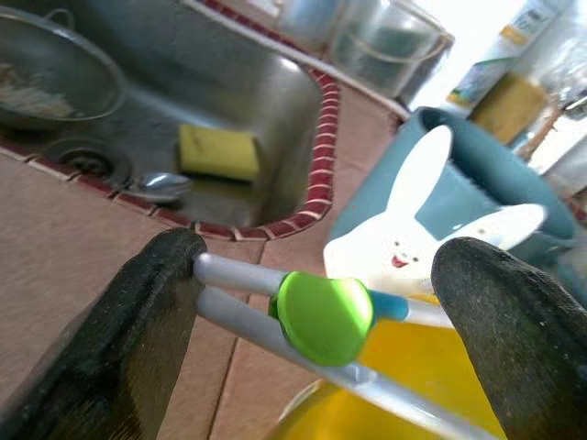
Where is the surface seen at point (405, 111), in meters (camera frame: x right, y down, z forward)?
(0.134, -0.132, 0.450)

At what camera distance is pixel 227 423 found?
0.138m

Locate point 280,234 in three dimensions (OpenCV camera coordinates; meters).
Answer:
(-0.010, 0.009, 0.213)

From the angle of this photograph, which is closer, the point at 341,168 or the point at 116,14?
the point at 341,168

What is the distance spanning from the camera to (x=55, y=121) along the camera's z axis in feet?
1.262

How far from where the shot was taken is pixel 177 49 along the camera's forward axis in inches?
17.63

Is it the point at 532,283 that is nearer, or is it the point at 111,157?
the point at 532,283

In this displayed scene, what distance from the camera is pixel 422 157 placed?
140 millimetres

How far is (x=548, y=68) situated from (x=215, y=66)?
41.2 centimetres

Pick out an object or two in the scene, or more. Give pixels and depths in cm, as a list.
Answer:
- pale chopsticks (275, 303): 8.7 cm

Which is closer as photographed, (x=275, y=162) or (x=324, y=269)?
(x=324, y=269)

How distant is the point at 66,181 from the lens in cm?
17.6

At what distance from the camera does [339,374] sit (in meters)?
0.085

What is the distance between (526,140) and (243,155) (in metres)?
0.395

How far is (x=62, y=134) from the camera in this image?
0.396m

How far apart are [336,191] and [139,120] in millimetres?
312

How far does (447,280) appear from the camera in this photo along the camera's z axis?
0.095 metres

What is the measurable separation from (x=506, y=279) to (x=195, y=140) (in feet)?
1.420
